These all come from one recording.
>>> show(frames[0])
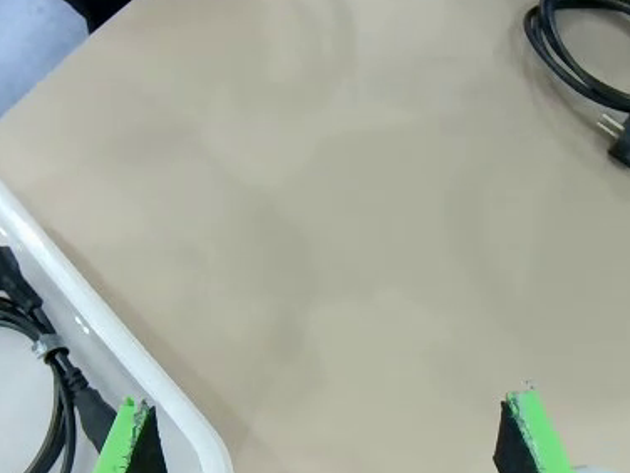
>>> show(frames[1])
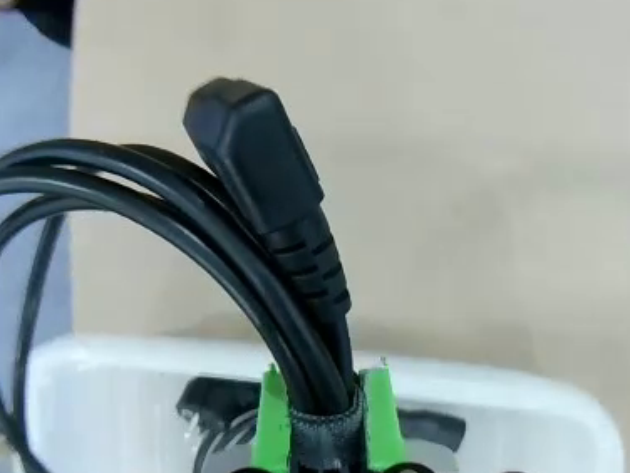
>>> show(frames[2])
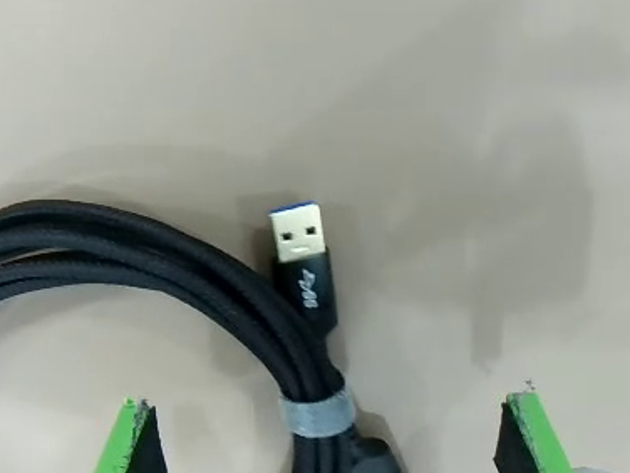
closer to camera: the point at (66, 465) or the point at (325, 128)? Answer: Going with the point at (325, 128).
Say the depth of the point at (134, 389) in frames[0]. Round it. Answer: 37 centimeters or so.
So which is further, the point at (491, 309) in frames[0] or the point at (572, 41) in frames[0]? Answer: It would be the point at (572, 41) in frames[0].
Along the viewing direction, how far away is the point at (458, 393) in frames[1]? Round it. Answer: I'd say 27 centimeters.
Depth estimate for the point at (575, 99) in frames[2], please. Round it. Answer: 15 centimeters from the camera.
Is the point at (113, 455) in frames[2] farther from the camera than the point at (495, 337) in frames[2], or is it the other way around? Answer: The farther one is the point at (495, 337) in frames[2].
